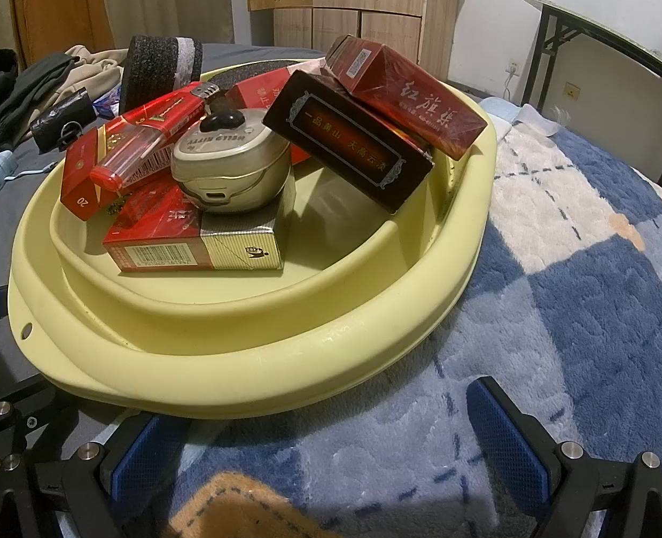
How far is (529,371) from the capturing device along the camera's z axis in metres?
0.118

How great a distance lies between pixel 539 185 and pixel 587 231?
45 mm

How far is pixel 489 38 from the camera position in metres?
1.319

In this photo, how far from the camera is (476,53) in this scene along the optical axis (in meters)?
1.420

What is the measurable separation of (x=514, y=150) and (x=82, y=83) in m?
0.448

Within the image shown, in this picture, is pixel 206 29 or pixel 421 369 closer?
pixel 421 369

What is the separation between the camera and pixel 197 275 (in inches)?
5.61

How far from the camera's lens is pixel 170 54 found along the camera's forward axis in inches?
6.37

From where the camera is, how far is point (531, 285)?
142mm

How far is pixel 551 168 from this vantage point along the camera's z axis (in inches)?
7.69

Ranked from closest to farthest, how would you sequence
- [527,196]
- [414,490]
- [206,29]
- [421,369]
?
[414,490] < [421,369] < [527,196] < [206,29]

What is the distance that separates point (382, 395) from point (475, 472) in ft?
0.162

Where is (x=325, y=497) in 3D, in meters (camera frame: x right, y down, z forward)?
(-0.002, 0.079, 0.095)

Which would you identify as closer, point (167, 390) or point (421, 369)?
point (167, 390)

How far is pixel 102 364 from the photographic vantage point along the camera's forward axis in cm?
7.5

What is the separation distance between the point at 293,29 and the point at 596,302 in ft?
6.765

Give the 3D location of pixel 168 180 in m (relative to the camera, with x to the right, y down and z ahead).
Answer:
(-0.083, -0.047, 0.151)

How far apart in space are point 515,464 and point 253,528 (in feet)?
0.289

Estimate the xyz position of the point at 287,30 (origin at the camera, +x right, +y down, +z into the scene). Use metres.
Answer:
(-0.251, -1.439, 1.589)

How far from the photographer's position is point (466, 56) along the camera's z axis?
4.817 ft

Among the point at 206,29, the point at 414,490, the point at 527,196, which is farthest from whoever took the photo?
the point at 206,29

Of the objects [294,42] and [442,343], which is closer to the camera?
[442,343]

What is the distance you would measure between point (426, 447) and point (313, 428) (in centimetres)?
4.3
